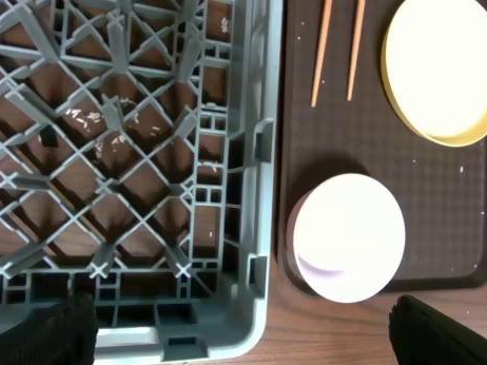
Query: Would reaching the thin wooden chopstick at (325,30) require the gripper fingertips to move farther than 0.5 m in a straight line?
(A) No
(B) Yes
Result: A
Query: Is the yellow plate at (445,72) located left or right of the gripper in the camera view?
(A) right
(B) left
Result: A
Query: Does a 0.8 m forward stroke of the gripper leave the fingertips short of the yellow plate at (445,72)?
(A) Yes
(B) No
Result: B
